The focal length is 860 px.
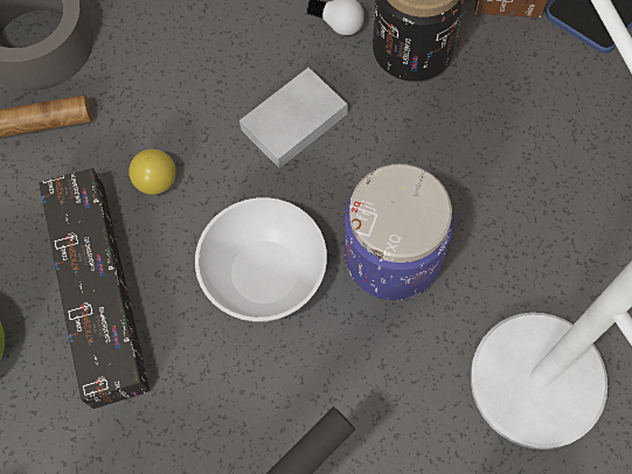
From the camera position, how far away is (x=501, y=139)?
788 mm

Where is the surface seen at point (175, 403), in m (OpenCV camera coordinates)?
(-0.113, 0.134, 0.707)

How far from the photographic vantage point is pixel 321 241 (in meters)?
0.713

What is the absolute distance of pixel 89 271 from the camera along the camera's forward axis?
2.333ft

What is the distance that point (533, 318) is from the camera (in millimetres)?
710

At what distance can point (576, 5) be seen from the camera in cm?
83.2

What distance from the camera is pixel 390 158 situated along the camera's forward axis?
784mm

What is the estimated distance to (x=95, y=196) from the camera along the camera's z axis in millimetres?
736

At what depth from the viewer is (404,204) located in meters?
0.653

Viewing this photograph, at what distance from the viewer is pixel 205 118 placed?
2.637ft
